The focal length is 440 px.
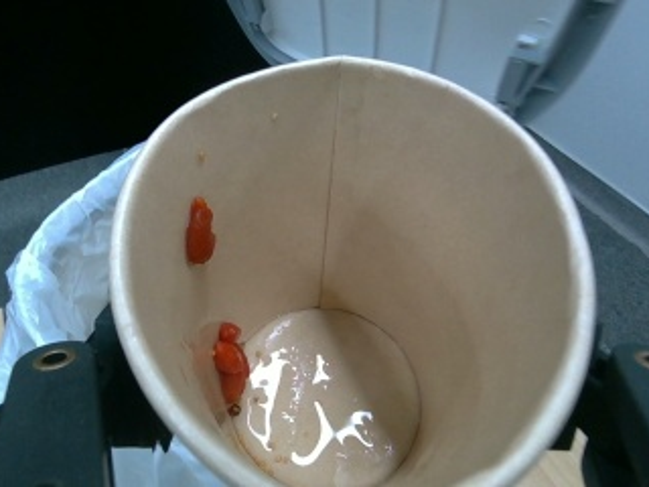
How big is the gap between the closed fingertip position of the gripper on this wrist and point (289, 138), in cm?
3.7

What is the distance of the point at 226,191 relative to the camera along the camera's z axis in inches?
4.55

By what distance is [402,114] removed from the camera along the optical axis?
0.111 meters

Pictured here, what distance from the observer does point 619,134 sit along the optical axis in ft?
4.676

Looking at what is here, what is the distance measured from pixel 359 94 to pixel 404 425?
0.361ft

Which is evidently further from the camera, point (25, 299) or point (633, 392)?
point (25, 299)

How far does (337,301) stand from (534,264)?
104mm

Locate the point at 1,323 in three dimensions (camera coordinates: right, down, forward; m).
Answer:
(-0.340, 0.085, 0.433)

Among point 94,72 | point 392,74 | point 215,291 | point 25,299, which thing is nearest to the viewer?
point 392,74

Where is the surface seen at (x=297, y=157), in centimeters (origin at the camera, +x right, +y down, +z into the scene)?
(-0.8, -2.5, 12.9)

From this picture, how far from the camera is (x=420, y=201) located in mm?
125

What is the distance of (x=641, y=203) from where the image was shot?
1440 mm

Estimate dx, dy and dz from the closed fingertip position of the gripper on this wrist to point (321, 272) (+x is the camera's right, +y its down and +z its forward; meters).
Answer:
(0.000, 0.005, 0.063)

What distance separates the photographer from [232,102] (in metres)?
0.097

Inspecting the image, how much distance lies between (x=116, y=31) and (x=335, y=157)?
1.337m

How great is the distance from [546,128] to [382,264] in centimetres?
172.0

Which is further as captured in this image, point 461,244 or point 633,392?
point 461,244

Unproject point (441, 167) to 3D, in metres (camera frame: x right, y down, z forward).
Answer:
(0.028, -0.019, 0.111)

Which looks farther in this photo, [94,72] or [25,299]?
[94,72]

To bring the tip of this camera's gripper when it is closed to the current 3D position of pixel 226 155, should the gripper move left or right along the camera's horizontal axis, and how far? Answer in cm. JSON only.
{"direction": "left", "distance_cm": 2.3}

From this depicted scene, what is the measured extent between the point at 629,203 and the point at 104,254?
1.630 meters

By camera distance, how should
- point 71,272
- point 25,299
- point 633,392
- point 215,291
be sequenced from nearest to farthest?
1. point 633,392
2. point 215,291
3. point 25,299
4. point 71,272

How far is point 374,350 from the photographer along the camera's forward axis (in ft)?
0.571

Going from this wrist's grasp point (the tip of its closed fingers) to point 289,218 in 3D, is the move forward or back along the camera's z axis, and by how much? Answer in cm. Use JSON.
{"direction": "forward", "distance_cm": 3.7}

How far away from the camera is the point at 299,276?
6.77 inches

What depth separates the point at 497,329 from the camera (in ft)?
0.314

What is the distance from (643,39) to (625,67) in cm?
8.3
